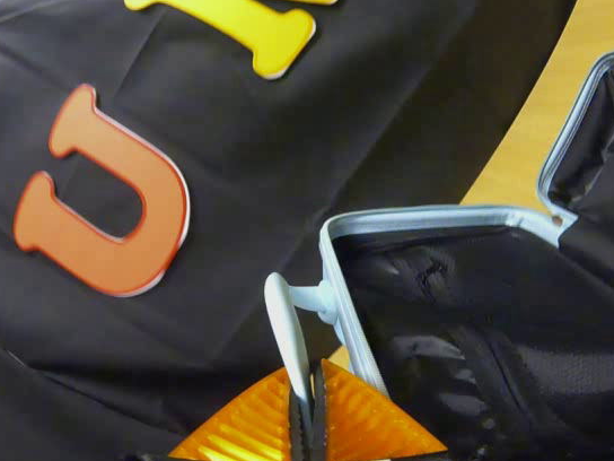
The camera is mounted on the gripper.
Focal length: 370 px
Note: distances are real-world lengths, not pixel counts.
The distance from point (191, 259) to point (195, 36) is 13 inches.
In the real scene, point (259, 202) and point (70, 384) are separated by 19 inches, point to point.
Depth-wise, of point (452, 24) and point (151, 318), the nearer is point (452, 24).
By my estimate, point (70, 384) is 18 inches from the camera.
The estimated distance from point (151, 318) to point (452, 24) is 26 inches.
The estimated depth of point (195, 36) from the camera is 15 inches.
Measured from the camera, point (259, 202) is 18 inches away.
